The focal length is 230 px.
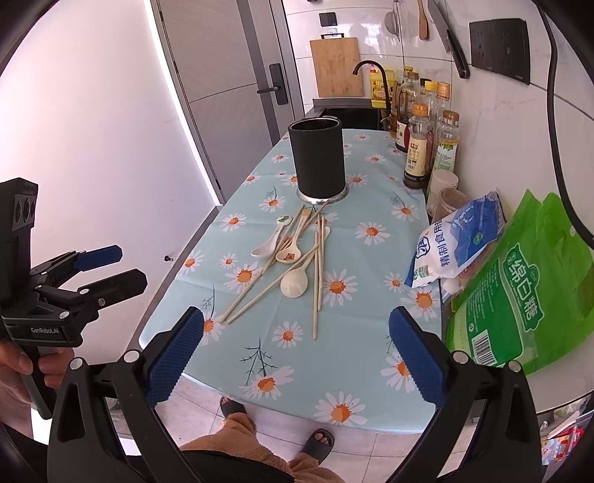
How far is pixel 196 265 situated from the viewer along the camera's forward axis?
0.42 metres

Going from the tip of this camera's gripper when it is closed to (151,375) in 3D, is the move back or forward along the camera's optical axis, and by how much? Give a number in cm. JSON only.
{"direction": "back", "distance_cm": 6.9}

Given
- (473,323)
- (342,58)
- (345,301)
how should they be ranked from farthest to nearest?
1. (342,58)
2. (345,301)
3. (473,323)

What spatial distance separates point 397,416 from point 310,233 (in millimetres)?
339

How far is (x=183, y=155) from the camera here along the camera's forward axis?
1580 mm

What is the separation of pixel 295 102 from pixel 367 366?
1409 mm

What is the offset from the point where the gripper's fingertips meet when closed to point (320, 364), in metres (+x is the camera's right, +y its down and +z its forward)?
(0.033, 0.114, 0.135)

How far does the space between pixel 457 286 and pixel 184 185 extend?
1876 mm

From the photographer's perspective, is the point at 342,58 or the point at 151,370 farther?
the point at 342,58

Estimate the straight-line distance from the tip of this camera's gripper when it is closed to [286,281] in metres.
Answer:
0.22

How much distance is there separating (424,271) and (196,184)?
6.247ft

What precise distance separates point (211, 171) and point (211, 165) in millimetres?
60

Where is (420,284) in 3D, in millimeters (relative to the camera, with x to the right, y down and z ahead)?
(191, 58, 307)

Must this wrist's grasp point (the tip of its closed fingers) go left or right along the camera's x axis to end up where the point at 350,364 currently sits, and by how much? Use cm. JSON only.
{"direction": "right", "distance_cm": 6.9}

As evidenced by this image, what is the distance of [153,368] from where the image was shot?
6.3 centimetres

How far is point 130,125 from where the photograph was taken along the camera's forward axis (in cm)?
103.7

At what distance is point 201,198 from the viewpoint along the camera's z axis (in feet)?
6.15

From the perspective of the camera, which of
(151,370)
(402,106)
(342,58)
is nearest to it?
(151,370)

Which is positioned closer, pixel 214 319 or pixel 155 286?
pixel 214 319

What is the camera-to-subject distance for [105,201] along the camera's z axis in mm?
1010

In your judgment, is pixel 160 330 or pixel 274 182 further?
pixel 274 182

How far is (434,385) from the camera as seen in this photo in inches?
2.38

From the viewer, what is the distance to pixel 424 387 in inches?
2.60

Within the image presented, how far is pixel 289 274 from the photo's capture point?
35.8 cm

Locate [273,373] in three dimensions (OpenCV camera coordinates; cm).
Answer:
(-2.8, 16.4, 26.4)

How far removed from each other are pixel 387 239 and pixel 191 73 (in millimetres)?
1683

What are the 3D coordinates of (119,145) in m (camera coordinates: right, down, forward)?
(-1.104, -0.640, 1.015)
